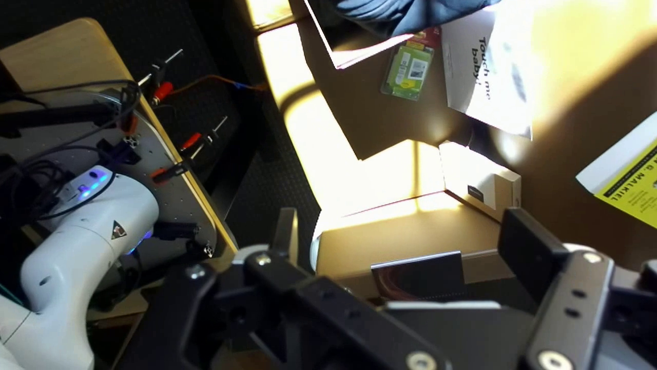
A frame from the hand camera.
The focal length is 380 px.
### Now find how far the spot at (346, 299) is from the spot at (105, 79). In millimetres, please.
737 mm

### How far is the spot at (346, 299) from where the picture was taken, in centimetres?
9.0 cm

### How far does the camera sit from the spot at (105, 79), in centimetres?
66.8 cm

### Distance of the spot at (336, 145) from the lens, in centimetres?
101.8 cm

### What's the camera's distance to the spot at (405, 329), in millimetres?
77 mm

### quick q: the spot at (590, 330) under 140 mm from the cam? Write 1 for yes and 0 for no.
1

